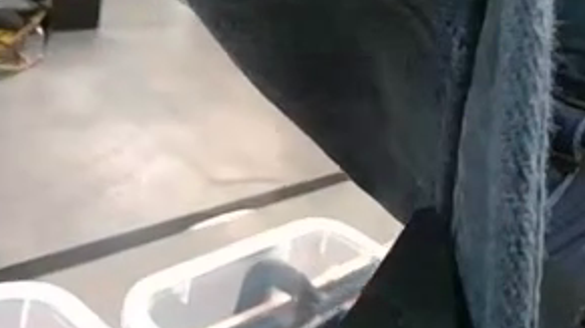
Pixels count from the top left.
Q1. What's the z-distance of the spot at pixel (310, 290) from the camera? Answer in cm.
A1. I'd estimate 46.3 centimeters.

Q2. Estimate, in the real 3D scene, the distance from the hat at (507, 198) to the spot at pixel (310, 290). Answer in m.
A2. I'd say 0.398 meters.

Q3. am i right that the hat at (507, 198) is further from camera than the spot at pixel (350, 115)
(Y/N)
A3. N

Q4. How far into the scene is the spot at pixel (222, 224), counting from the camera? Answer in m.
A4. That's 2.268 meters.

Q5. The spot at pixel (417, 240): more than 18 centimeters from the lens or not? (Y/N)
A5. N

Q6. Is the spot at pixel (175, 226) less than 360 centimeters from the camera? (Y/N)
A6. Y

